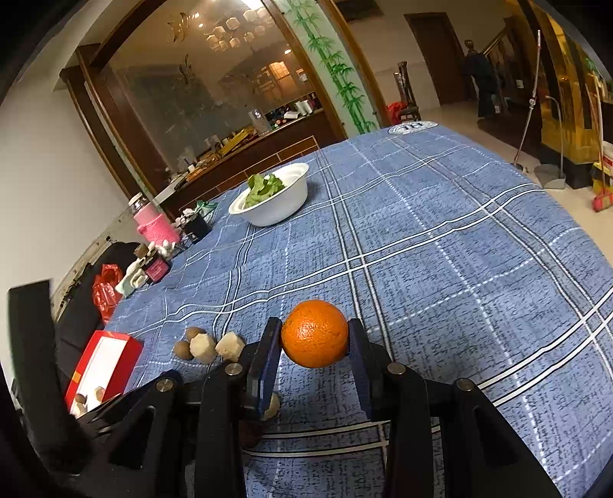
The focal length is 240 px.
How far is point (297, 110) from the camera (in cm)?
103.8
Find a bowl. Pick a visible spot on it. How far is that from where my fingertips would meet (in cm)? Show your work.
Where the fingertips would meet: pixel (314, 328), depth ~ 12.9 cm
Bowl: pixel (279, 206), depth ~ 33.7 cm
Ahead = object depth - fingertip depth = 33.7 - 12.9 = 20.8 cm
Right of the fingertips ~ -4.9 cm
Down from the fingertips ~ -11.9 cm
Distance = sqrt(ahead**2 + right**2 + down**2) = sqrt(20.8**2 + (-4.9)**2 + (-11.9)**2) = 24.5 cm
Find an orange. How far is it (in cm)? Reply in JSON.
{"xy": [316, 329], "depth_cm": 10.1}
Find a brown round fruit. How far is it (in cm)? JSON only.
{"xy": [182, 346], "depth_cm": 21.7}
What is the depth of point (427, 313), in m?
0.152
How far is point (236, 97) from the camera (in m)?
1.056
